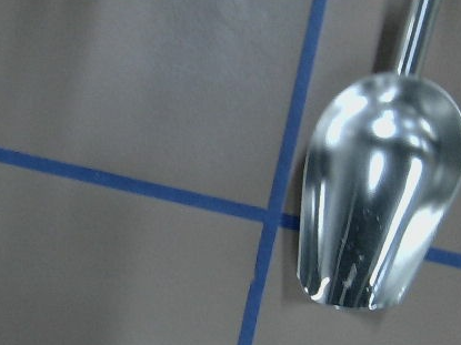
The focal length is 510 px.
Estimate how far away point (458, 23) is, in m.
0.36
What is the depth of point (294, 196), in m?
0.35
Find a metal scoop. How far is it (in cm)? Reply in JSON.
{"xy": [388, 151], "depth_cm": 31.5}
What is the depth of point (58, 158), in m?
0.35
